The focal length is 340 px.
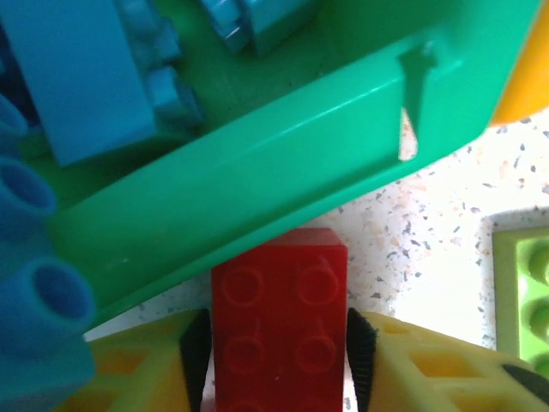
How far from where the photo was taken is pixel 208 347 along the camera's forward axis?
0.279ft

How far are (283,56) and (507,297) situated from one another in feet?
0.296

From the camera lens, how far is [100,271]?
0.053m

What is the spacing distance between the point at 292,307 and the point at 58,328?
5.4 centimetres

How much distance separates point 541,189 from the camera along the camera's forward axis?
0.305 feet

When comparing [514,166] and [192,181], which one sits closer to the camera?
[192,181]

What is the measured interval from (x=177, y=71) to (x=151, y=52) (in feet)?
0.066

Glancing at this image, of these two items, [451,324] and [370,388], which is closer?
[370,388]

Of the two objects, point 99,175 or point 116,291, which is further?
point 99,175

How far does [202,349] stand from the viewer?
80mm

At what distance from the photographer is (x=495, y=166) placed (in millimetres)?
92

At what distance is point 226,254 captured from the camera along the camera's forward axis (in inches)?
2.38

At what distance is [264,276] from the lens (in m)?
0.079

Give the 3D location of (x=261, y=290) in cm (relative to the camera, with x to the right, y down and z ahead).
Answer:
(-0.3, 2.0, 7.8)

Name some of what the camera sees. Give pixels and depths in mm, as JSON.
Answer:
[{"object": "green bin", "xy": [283, 172], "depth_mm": 53}]

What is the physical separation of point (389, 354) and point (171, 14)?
9.6 cm

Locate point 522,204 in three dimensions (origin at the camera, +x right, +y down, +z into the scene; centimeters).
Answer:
(7.0, 0.0, 9.3)

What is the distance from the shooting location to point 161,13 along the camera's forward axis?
0.284ft
